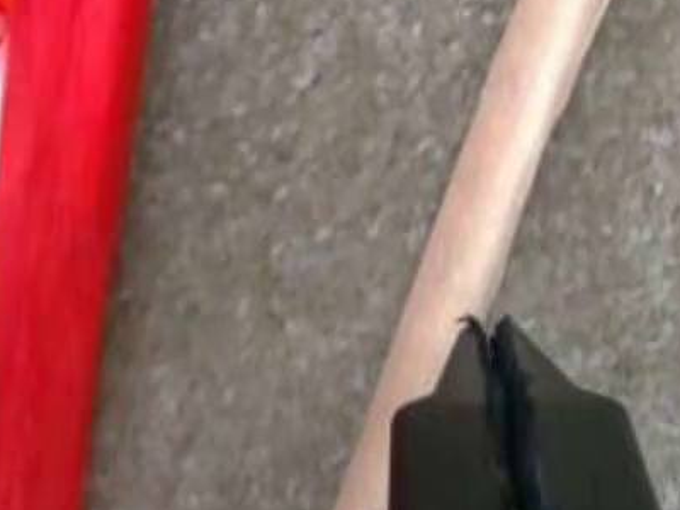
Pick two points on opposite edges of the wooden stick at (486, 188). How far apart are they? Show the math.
Real size ≈ 1.4 cm
Endpoints: (452, 175), (524, 203)
Size in the image = √((524 − 452)² + (203 − 175)²) = 77 px
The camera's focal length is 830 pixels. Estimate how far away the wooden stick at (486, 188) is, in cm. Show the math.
Distance from the camera = focal length × real size ÷ size in the image = 830 × 1.4 ÷ 77 = 15.1 cm
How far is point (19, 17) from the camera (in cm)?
13.3
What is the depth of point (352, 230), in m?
0.173
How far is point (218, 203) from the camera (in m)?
0.173
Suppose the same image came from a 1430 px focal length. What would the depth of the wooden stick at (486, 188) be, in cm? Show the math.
Distance from the camera = focal length × real size ÷ size in the image = 1430 × 1.4 ÷ 77 = 26.0 cm
